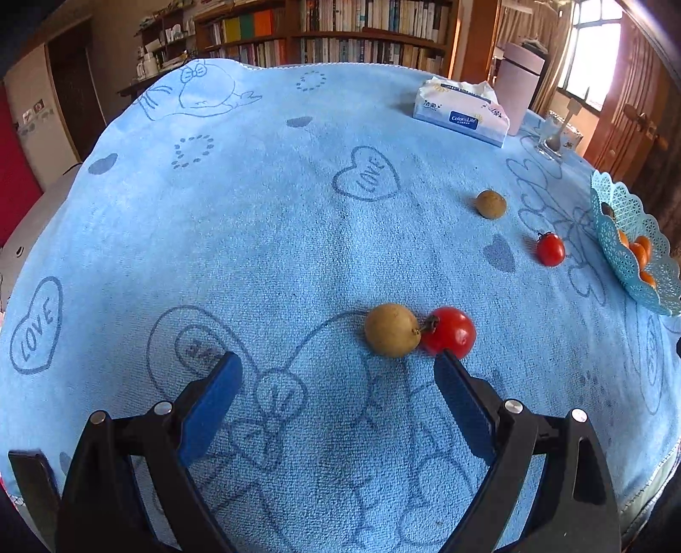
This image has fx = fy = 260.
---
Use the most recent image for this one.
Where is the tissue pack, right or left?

right

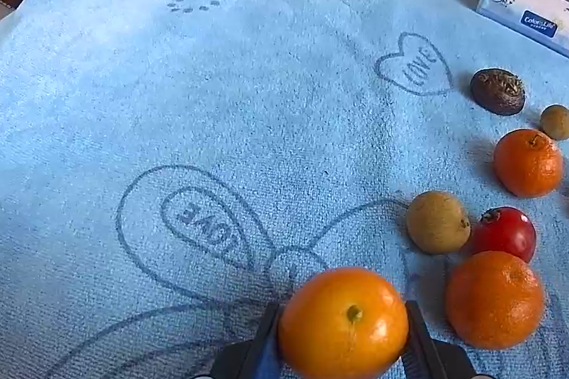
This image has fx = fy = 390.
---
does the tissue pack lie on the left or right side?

right

